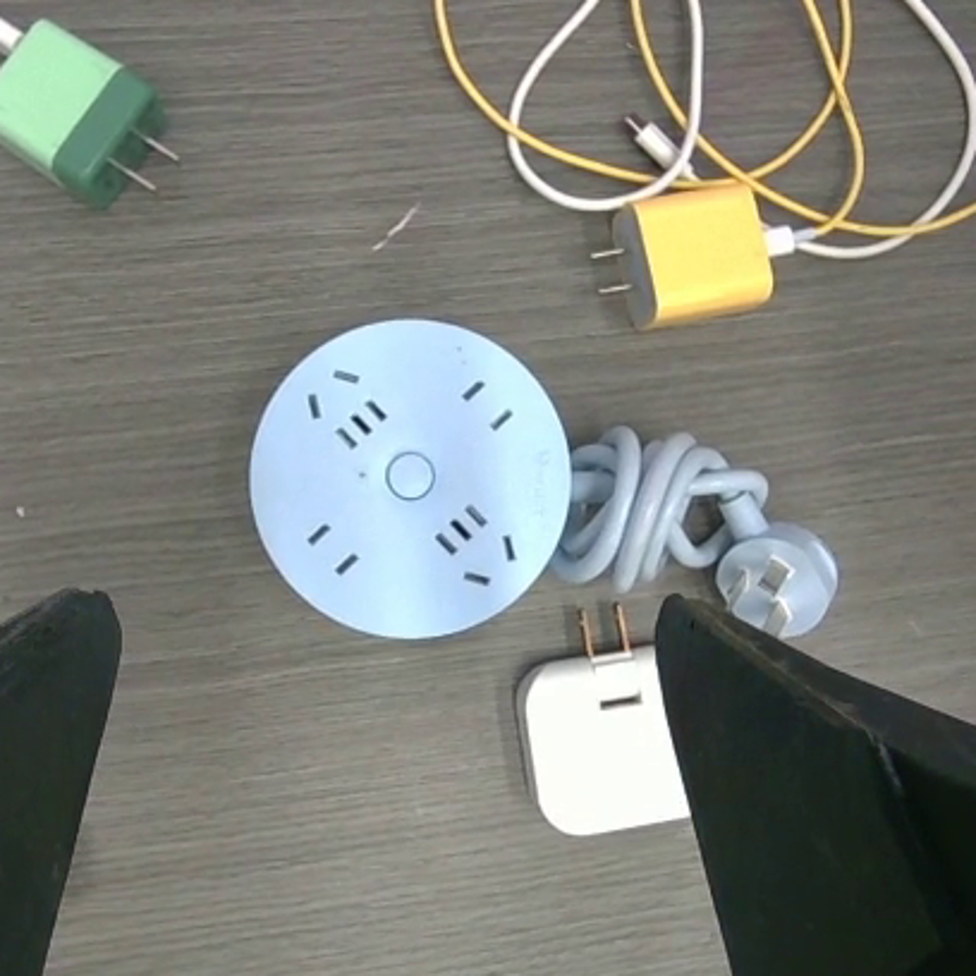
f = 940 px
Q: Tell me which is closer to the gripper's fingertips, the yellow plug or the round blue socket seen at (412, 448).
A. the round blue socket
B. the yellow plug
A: A
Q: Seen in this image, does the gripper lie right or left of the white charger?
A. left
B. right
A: A
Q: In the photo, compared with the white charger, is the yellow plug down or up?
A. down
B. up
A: B
